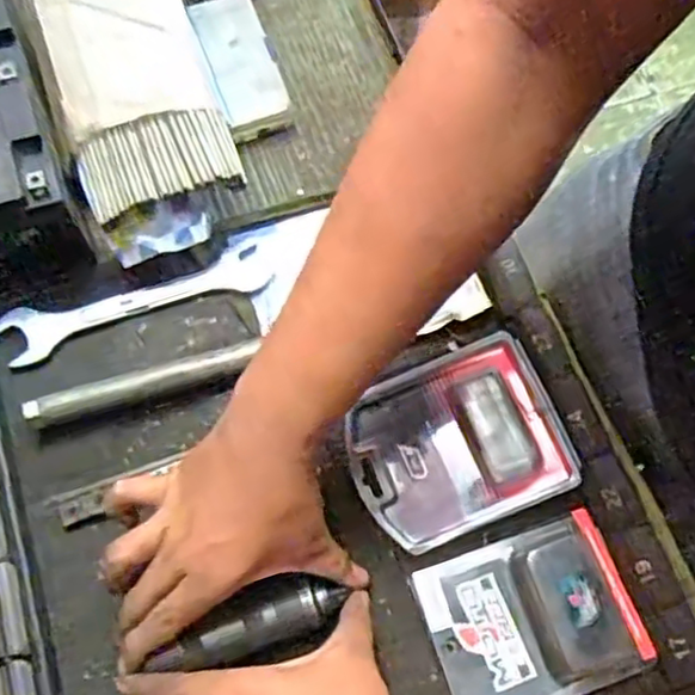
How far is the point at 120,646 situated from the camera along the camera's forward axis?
0.449 m

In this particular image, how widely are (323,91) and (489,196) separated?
33.1 centimetres

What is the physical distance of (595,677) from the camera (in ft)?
1.545

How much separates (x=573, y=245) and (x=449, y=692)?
304 mm

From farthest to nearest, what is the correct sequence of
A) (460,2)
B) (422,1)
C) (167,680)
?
(422,1) > (167,680) > (460,2)

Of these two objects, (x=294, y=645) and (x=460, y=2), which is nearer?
(x=460, y=2)

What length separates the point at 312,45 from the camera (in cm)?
64.8

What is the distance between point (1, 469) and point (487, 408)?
32.0 centimetres

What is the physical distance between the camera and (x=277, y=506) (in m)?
0.423

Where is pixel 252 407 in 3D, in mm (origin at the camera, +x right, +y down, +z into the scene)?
(-51, 33, 411)

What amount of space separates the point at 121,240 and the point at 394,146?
252 millimetres

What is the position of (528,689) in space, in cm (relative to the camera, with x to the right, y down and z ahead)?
(11.2, 21.1, 46.8)

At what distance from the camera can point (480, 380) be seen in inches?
20.41

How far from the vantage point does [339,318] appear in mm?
379

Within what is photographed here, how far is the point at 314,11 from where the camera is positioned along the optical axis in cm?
66.1

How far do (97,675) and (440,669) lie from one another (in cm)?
21.4

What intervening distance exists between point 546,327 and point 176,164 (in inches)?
10.91

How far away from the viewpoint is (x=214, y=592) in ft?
1.387

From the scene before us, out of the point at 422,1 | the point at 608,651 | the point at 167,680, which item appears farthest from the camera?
the point at 422,1

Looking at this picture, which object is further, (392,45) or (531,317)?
(392,45)

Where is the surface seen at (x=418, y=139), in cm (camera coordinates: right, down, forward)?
(3.2, -9.3, 34.2)

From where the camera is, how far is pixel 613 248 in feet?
1.583
